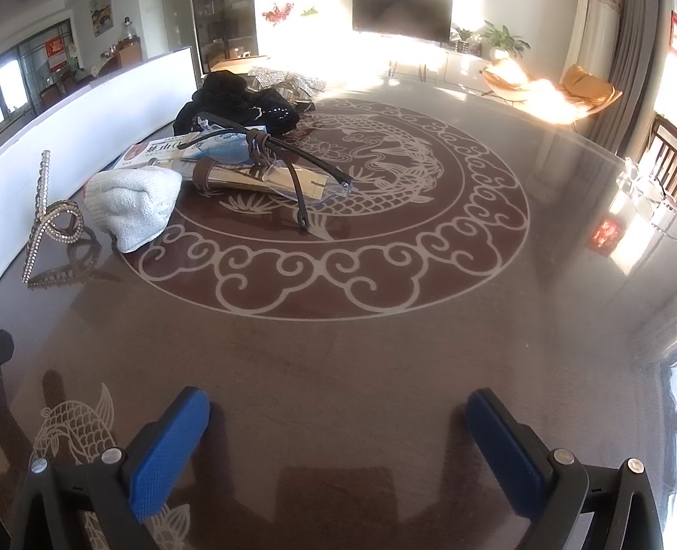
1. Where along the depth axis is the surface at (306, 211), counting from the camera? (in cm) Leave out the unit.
18.7
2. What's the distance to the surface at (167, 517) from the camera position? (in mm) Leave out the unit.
76
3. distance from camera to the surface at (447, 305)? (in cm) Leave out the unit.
14.1
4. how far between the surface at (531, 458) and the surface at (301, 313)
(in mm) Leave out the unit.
110
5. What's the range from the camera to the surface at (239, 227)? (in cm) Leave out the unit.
17.9
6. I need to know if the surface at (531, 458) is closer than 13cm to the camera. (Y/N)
Y
